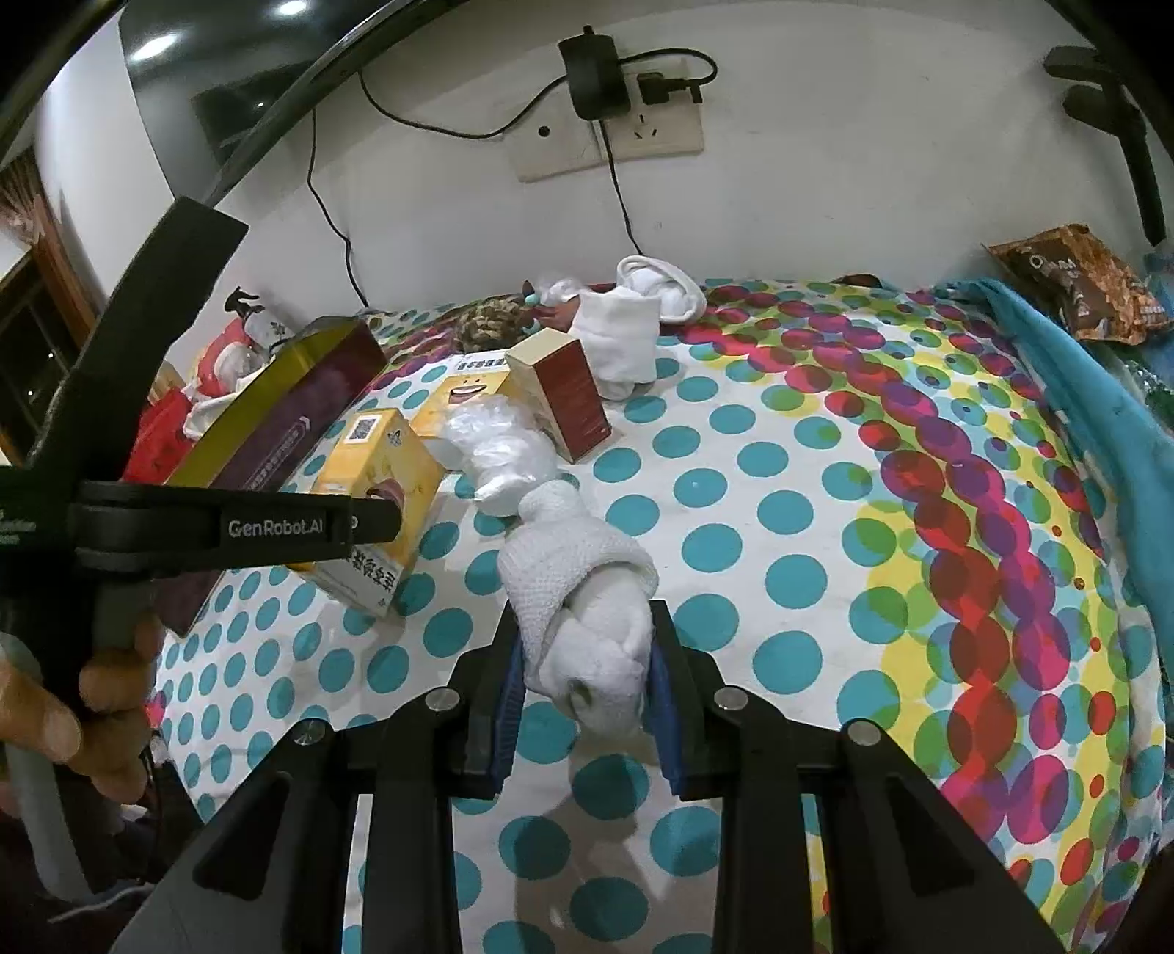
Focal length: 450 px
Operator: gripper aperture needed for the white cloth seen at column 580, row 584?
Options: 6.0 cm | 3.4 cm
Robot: 3.4 cm
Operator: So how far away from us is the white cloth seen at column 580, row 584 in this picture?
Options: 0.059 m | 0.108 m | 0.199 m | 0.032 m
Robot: 0.108 m
